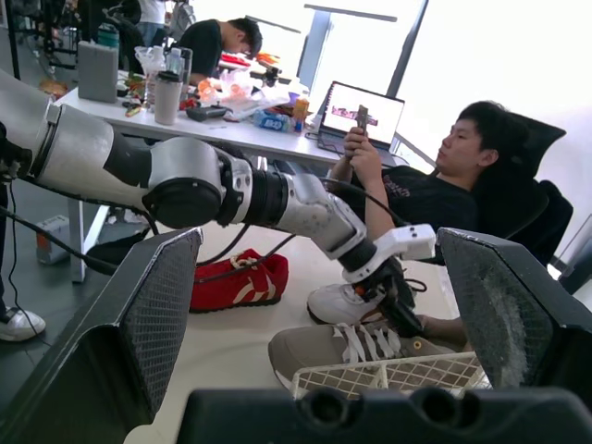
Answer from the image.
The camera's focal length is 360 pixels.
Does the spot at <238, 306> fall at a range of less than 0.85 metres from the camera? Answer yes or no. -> yes
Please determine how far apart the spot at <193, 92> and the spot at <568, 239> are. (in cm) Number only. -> 140.2
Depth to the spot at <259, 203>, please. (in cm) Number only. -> 36.9
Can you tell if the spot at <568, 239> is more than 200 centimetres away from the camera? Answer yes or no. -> no
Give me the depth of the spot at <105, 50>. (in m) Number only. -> 1.137
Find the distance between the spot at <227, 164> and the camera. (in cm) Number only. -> 36.0
